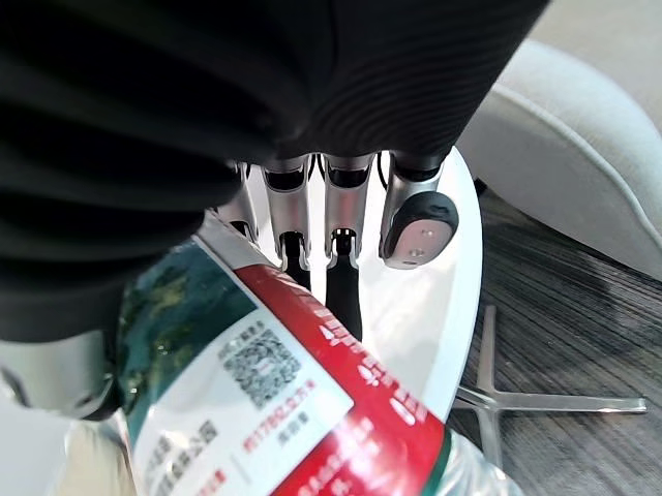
How far does the camera sit from the surface at (239, 430)?
5.8 cm
the depth at the surface at (322, 369)?
6.3 cm
distance from camera to the surface at (411, 245)?
11.0 cm
quick check: the surface at (591, 280) or the surface at (435, 207) closer to cam?
the surface at (435, 207)
What is the distance between the surface at (435, 207) and the surface at (322, 369), measured point to point?
6.3 cm
